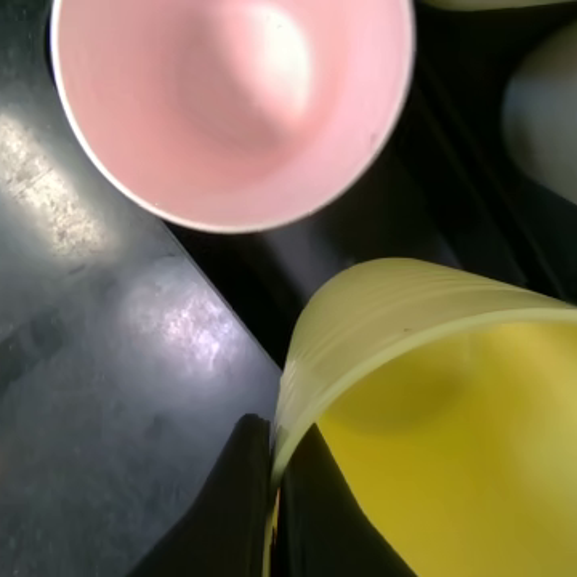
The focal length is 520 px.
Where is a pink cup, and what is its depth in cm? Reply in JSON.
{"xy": [231, 95], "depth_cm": 18.4}
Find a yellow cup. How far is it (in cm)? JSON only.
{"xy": [548, 447], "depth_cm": 12.3}
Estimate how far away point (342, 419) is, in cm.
15.4
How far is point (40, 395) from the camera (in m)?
0.227
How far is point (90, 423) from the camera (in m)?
0.232
